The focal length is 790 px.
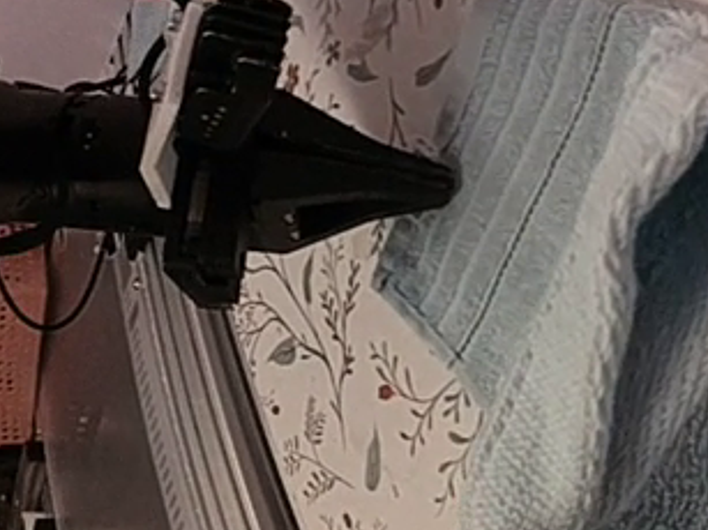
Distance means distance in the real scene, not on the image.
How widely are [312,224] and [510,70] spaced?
0.100 m

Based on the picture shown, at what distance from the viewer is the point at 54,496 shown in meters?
0.904

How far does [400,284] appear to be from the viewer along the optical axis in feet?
1.108

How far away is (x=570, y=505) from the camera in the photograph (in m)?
0.089

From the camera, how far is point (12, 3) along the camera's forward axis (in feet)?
2.470

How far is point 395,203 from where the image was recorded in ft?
1.012

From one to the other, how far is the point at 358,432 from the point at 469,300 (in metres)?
0.100

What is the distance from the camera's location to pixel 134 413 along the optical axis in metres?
0.639

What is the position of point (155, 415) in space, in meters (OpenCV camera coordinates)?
(-0.155, 0.118, 0.593)

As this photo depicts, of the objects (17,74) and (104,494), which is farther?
(17,74)

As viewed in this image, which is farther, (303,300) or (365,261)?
(303,300)

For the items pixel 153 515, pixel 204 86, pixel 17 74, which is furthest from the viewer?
pixel 17 74

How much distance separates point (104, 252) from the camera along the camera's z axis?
746mm

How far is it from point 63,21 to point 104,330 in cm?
33.4

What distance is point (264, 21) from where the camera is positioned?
216 mm

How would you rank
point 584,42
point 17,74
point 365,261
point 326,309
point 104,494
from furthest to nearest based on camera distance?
point 17,74, point 104,494, point 326,309, point 365,261, point 584,42

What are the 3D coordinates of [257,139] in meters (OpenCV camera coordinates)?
(-0.036, -0.046, 0.288)

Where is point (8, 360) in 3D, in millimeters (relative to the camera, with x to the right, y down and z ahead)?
(-473, 137, 1005)

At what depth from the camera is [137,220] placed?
300mm

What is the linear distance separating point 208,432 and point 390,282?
0.737 feet

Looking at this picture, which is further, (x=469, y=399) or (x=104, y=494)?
(x=104, y=494)

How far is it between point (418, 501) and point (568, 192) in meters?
0.146

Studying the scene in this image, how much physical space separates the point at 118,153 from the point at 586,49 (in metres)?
0.178
